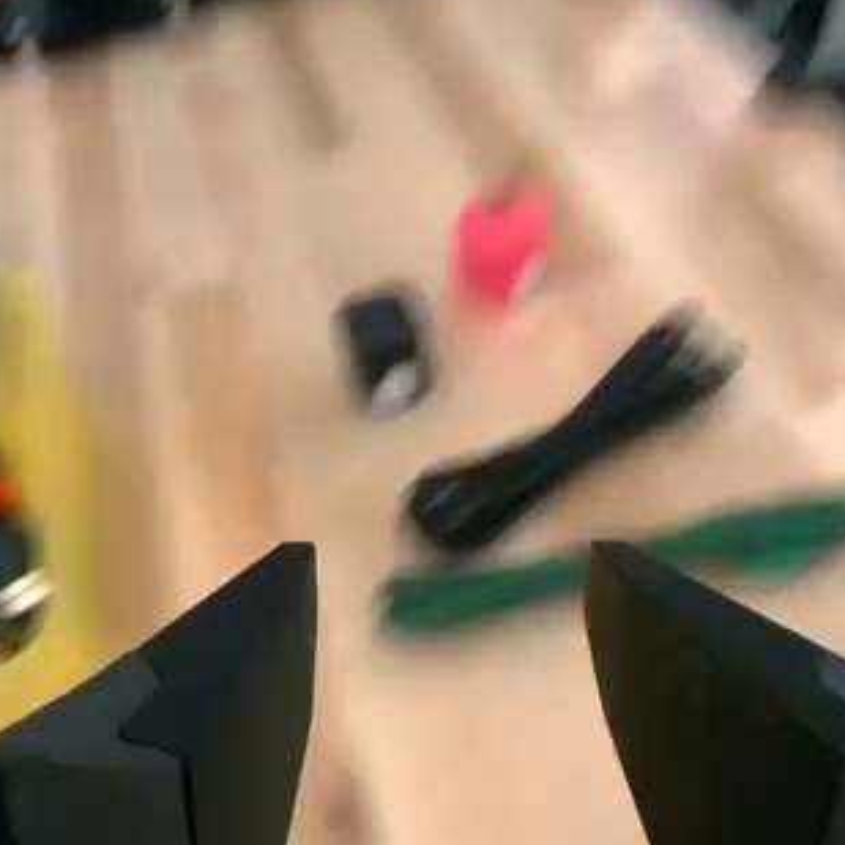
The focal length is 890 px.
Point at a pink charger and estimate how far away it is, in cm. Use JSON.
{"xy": [501, 225], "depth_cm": 38.1}
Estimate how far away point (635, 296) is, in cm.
40.3
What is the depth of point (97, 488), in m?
0.368
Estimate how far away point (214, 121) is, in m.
0.550
